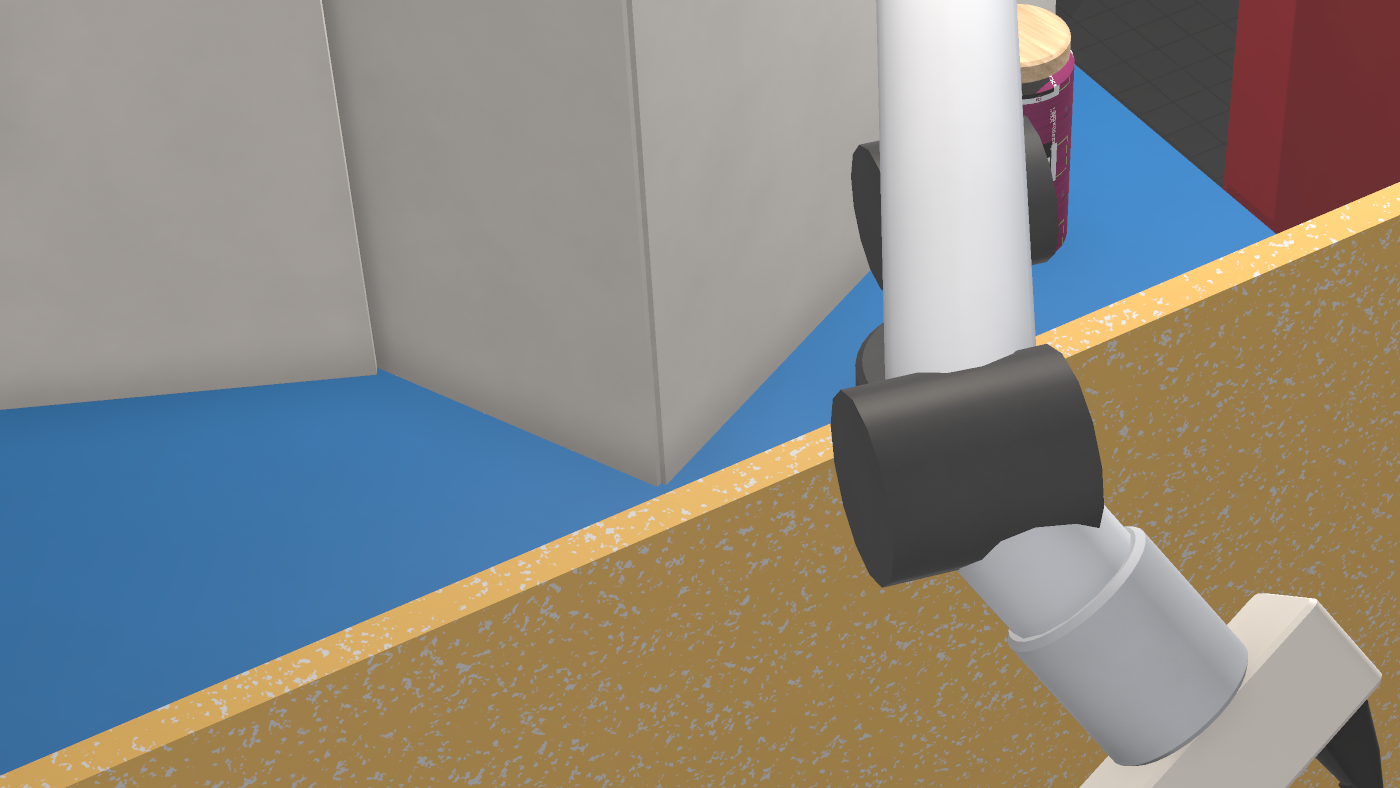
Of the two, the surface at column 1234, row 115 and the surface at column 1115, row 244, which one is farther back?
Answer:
The surface at column 1234, row 115.
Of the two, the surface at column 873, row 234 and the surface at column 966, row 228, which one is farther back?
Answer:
The surface at column 873, row 234.
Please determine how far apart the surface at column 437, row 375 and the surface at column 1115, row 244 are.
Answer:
0.43 meters.
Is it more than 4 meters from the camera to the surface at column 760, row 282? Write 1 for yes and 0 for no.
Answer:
0
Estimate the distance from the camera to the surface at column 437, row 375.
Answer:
1.80 meters.
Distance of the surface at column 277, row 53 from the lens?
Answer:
1.66 meters.
